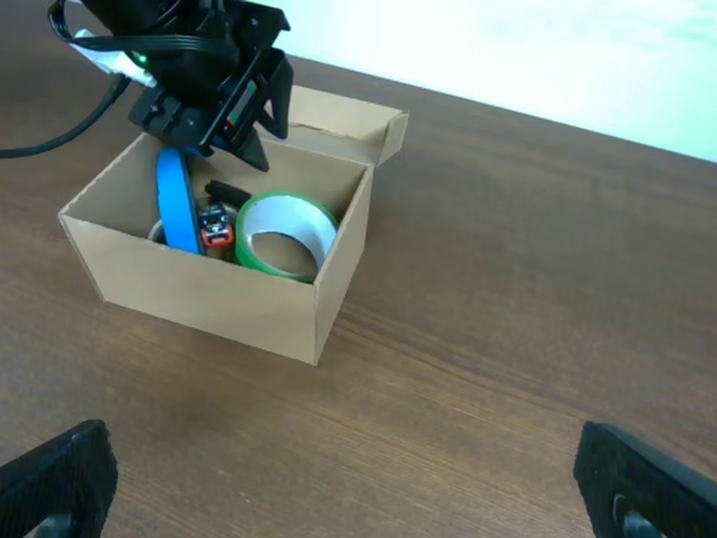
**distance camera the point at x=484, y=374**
39.1 centimetres

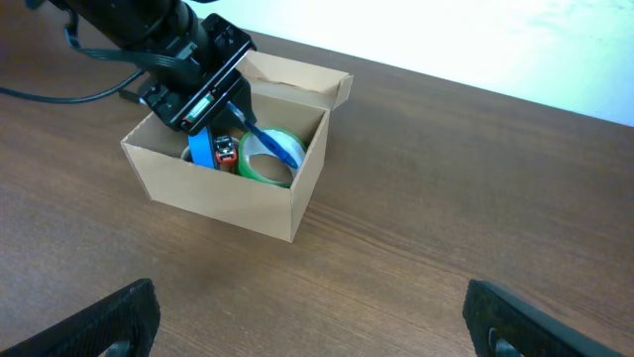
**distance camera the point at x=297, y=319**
32.7 centimetres

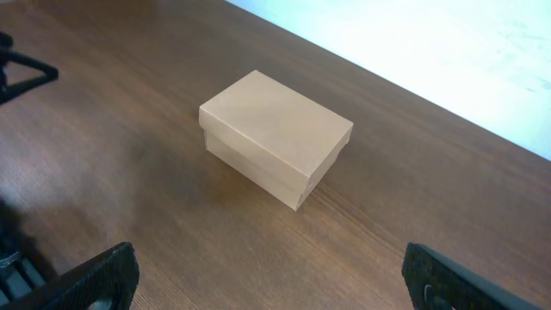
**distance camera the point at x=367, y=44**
69.1 centimetres

